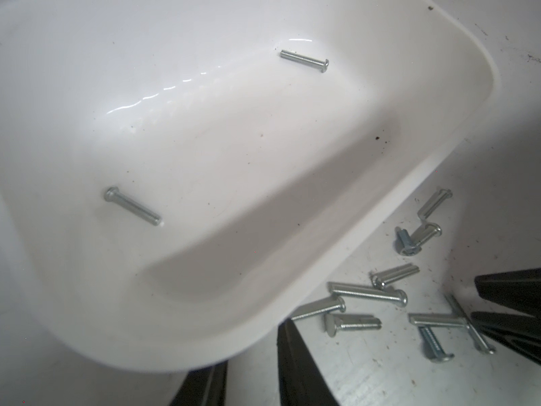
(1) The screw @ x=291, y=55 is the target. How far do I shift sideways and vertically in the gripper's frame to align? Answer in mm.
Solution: right 32mm, up 103mm
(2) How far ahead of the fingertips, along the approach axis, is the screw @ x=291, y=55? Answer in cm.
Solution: ~17cm
